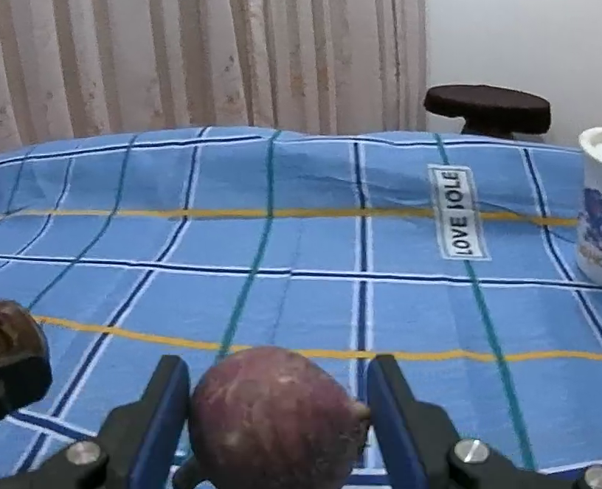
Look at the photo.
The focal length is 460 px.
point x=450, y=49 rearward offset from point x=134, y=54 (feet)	3.6
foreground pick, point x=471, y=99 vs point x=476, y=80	point x=471, y=99
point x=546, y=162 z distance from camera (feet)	1.2
